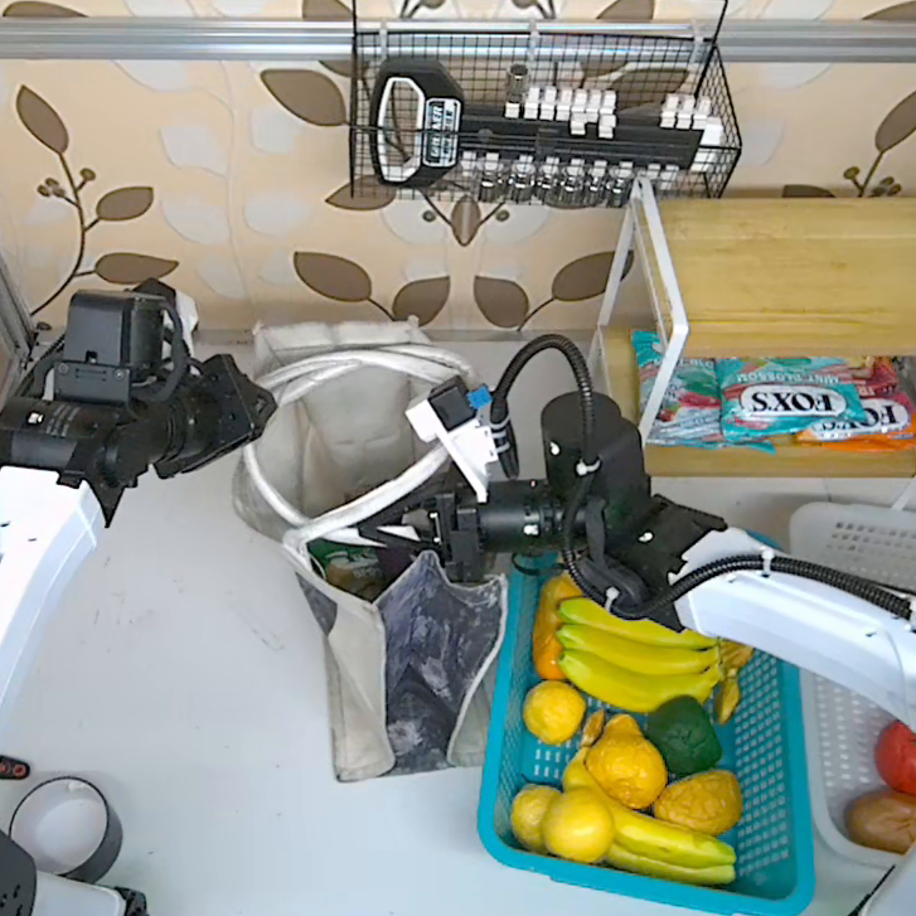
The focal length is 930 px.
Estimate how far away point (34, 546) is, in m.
0.49
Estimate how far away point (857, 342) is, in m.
0.76
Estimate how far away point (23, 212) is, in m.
1.12
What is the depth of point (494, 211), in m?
1.12
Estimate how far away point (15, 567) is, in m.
0.48
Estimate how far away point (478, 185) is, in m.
0.90
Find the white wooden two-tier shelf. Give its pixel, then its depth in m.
(803, 277), 0.811 m
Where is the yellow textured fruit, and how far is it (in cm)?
(619, 754), 82.1 cm
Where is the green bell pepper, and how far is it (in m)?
(683, 727), 0.833 m
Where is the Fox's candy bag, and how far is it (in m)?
(762, 403), 0.885 m
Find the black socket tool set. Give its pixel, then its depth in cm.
(524, 141), 86.7 cm
